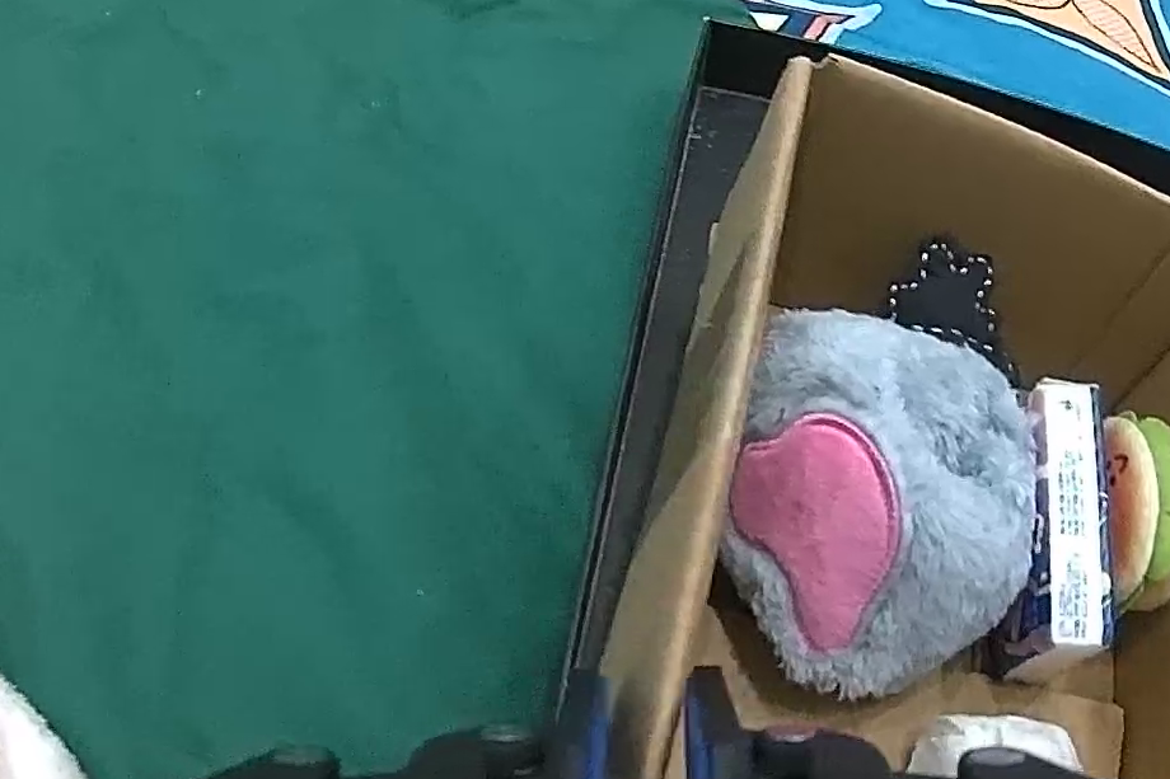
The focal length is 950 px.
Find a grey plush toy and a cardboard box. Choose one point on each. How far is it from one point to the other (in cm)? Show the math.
Grey plush toy: at (884, 482), depth ~ 19.5 cm
Cardboard box: at (1123, 286), depth ~ 26.6 cm
Difference across the image ~ 11.6 cm
Depth difference = 26.6 - 19.5 = 7.1 cm
Straight-line distance = sqrt(difference across the image**2 + depth difference**2) = sqrt(11.6**2 + 7.1**2) = 13.6 cm
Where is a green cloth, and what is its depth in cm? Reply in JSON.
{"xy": [219, 240], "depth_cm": 30.7}
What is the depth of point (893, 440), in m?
0.20
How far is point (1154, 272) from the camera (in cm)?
25.8
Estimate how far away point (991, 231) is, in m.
0.27
